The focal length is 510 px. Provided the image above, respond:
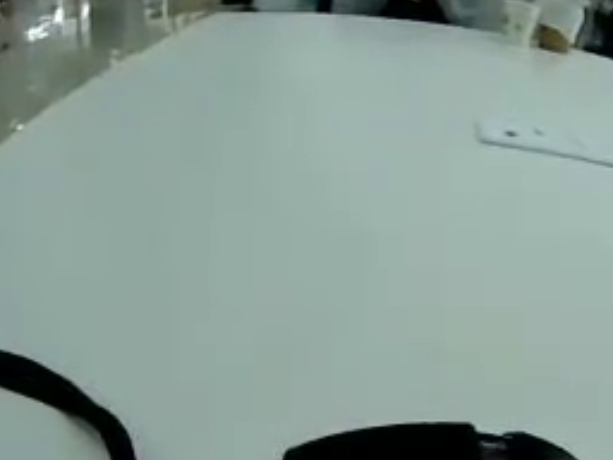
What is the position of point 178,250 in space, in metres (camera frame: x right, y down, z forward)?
(-0.074, 0.010, 0.285)

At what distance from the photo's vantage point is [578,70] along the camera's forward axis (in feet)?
2.427

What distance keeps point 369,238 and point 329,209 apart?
0.039m

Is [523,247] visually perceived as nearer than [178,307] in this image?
No

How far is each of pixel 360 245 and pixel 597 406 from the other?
15.4cm

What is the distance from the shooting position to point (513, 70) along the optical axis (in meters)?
0.668

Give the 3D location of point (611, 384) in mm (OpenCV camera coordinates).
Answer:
(138, 69, 192)

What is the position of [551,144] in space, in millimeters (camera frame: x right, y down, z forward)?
(223, -87, 429)

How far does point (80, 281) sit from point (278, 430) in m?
0.152

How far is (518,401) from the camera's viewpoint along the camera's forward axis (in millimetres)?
189

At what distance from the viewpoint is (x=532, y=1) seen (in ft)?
2.863

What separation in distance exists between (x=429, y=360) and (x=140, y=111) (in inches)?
15.81

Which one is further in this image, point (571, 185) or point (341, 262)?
point (571, 185)

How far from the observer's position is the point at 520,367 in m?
0.205

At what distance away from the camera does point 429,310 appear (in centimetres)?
23.9

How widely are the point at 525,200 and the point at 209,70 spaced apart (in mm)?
423

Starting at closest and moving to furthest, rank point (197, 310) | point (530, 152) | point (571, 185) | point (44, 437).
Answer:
point (44, 437), point (197, 310), point (571, 185), point (530, 152)

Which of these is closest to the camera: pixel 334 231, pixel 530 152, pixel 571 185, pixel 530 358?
pixel 530 358

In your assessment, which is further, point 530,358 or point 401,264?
point 401,264

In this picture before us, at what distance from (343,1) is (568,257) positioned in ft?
2.981

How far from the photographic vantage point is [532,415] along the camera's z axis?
0.182 metres

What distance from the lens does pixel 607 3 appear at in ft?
7.424

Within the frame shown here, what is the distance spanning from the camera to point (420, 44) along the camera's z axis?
29.86 inches
